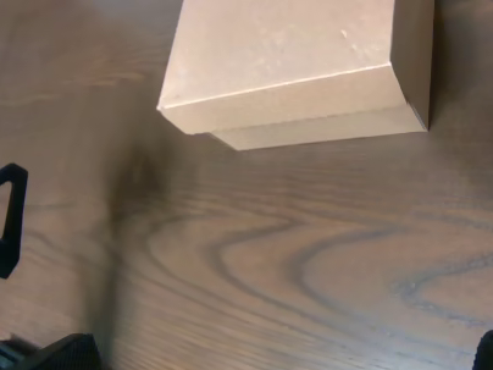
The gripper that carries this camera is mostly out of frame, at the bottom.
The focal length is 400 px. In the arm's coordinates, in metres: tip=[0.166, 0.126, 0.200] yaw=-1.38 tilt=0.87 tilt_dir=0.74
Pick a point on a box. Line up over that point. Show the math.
Box: at (294, 71)
Going straight down, the gripper lands at: (450, 344)
Error right in the image: about -0.058 m
Error up in the image: about 0.169 m
Image right, in the arm's axes = (cos(yaw), sin(yaw)) = (cos(-1.38), sin(-1.38)) = (0.190, -0.982)
Image up, in the arm's axes = (-sin(yaw), cos(yaw)) = (0.982, 0.190)
Move = error right * image right + error up * image up = -0.058 * (0.190, -0.982) + 0.169 * (0.982, 0.190) = (0.155, 0.089) m
Goal = tip + move = (0.166, 0.126) + (0.155, 0.089) = (0.321, 0.215) m
Length of the move = sqrt(0.155^2 + 0.089^2) = 0.179 m
Lined up before moving (within 0.02 m)? 0.179 >= 0.02, so no
